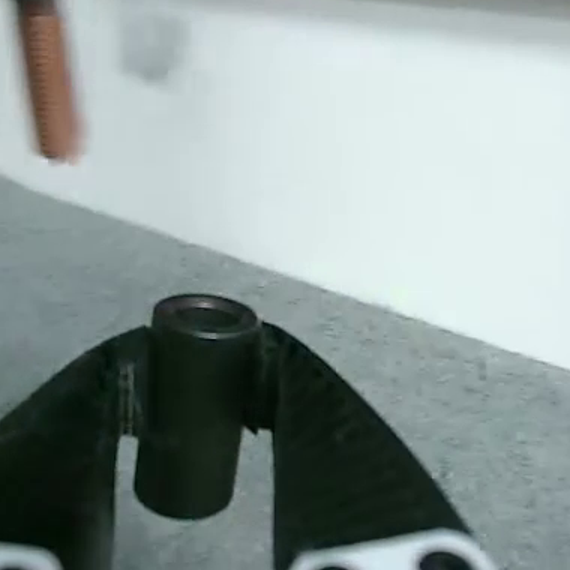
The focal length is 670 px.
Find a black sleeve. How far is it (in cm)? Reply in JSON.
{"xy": [191, 401], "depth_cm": 10.9}
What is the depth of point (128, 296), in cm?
48.4
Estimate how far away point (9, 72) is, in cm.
66.7
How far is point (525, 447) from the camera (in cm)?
35.9
